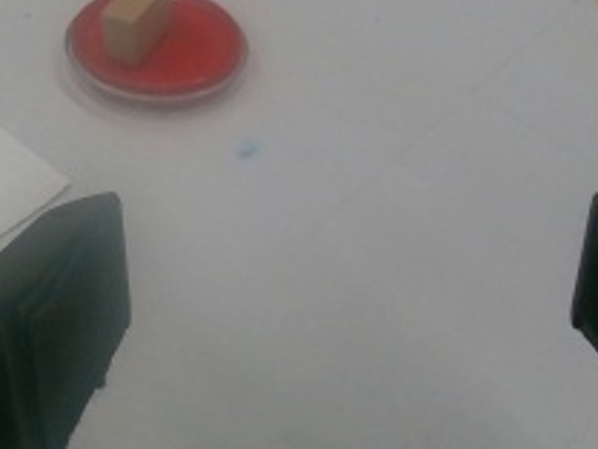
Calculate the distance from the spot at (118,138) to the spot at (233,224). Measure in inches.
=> It's about 2.5 in.
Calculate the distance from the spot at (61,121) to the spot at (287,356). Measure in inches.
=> It's about 5.4 in.
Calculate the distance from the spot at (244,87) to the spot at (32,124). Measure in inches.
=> It's about 3.7 in.
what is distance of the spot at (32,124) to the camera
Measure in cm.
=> The camera is 25.3 cm from the spot at (32,124).
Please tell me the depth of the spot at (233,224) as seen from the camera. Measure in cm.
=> 23.8 cm from the camera.
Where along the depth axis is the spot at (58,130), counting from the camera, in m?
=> Close to 0.254 m.
